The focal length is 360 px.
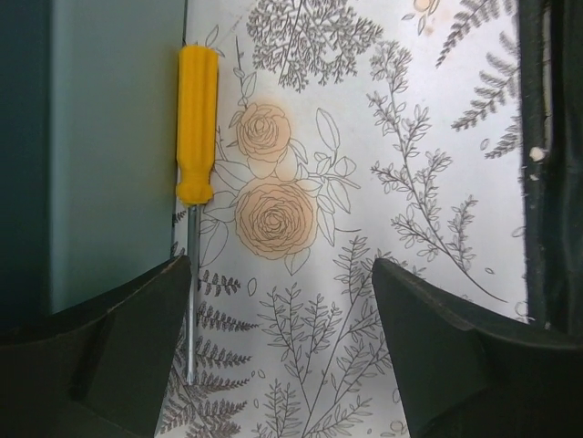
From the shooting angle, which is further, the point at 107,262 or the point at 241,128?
the point at 241,128

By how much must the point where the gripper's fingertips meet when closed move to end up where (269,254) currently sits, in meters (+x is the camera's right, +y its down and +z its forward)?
(-0.006, -0.003, 0.025)

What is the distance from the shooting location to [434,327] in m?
0.090

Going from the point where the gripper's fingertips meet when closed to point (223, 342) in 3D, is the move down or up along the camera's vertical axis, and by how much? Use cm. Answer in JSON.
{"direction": "down", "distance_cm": 4.4}

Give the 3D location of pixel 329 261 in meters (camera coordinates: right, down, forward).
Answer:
(0.022, 0.019, 0.172)

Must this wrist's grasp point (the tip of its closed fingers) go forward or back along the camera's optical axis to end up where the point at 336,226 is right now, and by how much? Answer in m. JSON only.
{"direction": "forward", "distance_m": 0.020}

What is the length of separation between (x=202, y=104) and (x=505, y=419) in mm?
149

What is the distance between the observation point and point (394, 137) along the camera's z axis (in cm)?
16.2

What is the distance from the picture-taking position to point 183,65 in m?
0.153

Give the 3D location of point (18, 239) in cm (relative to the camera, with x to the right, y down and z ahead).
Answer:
(-6.5, 0.4, 8.6)

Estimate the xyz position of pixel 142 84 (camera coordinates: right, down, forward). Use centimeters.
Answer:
(-5.2, -5.1, 13.0)

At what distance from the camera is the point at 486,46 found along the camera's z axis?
0.153 meters

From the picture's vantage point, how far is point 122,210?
0.417ft

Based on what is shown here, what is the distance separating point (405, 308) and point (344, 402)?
0.304ft

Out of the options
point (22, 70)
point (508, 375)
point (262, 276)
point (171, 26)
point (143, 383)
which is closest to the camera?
point (508, 375)

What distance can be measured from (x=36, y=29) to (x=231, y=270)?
0.398 feet

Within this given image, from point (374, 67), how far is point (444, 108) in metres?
0.036

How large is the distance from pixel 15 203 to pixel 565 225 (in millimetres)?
210

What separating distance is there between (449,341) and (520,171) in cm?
11.3

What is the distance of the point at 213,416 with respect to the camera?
18.8 cm

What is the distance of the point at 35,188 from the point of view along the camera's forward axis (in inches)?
3.49

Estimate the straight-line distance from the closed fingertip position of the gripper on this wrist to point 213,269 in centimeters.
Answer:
4.5

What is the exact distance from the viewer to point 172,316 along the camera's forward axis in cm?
12.9

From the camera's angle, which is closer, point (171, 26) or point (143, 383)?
point (143, 383)

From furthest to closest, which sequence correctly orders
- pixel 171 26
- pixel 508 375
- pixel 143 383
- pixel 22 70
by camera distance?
pixel 171 26 → pixel 143 383 → pixel 22 70 → pixel 508 375

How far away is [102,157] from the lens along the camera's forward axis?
112mm
